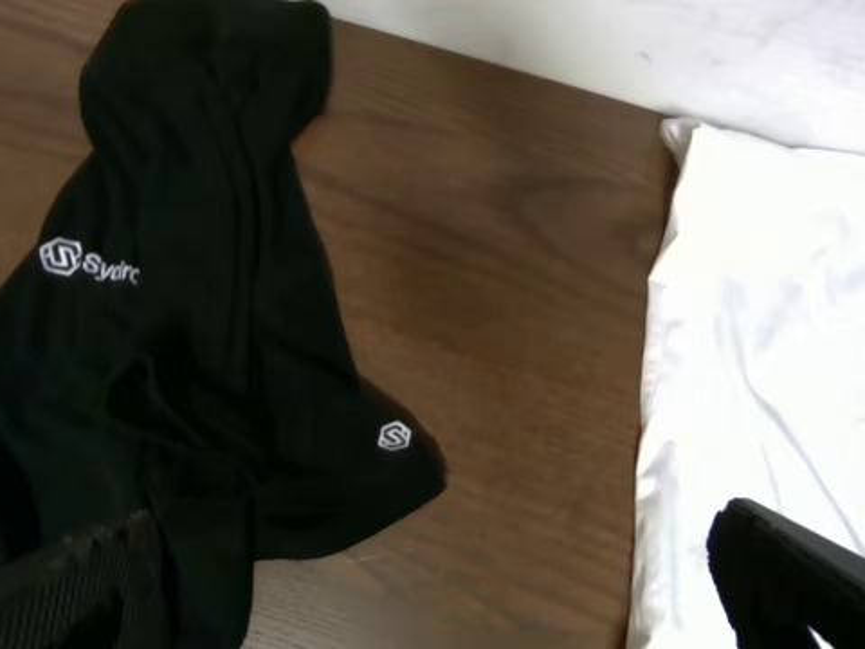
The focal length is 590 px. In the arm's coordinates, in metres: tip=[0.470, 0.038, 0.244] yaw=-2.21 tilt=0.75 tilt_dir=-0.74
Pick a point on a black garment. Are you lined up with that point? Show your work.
Black garment: at (182, 363)
Going straight down, the gripper lands at: (390, 508)
Offset right in the image ≈ -0.115 m
Offset up in the image ≈ 0.075 m
Image right, in the arm's axes = (cos(yaw), sin(yaw)) = (cos(-2.21), sin(-2.21)) = (-0.597, -0.803)
Image up, in the arm's axes = (-sin(yaw), cos(yaw)) = (0.803, -0.597)
Move = offset right × image right + offset up × image up = -0.115 × (-0.597, -0.803) + 0.075 × (0.803, -0.597) = (0.129, 0.048) m
Goal = tip + move = (0.470, 0.038) + (0.129, 0.048) = (0.599, 0.086) m
Length of the move = √(0.129² + 0.048²) = 0.138 m
Lined up (within 0.02 m)? 0.138 ≥ 0.02, so no
